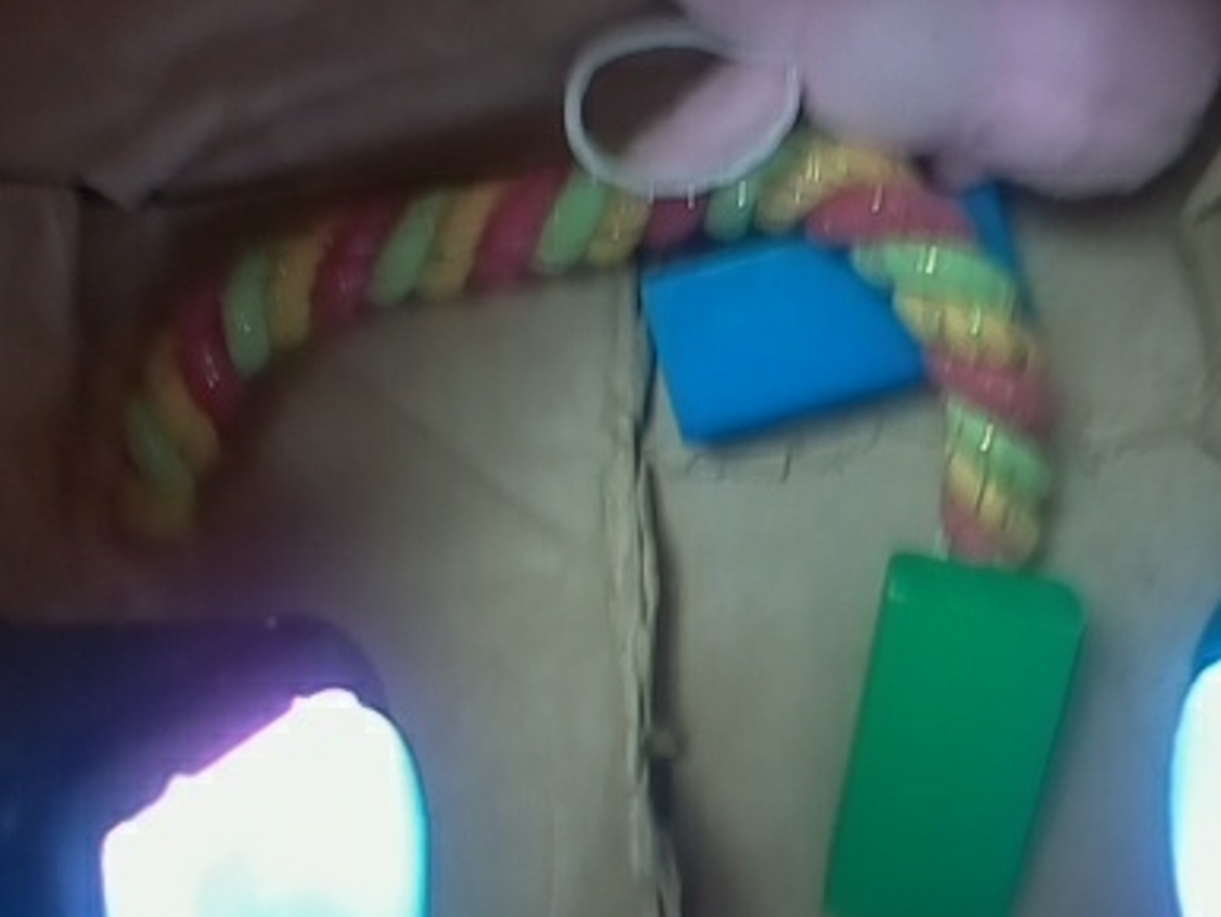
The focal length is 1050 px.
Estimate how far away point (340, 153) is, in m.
0.190
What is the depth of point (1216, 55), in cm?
14.5
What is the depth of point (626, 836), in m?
0.176
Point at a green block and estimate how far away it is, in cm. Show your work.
Location: (959, 744)
Edge pixels: (855, 731), (1051, 772)
Apparent size = sqrt((1051 - 855)^2 + (772 - 731)^2) = 200 px
Real size: about 3.1 cm
Depth = focal length * real size / apparent size = 1050 * 3.1 / 200 = 16.3 cm
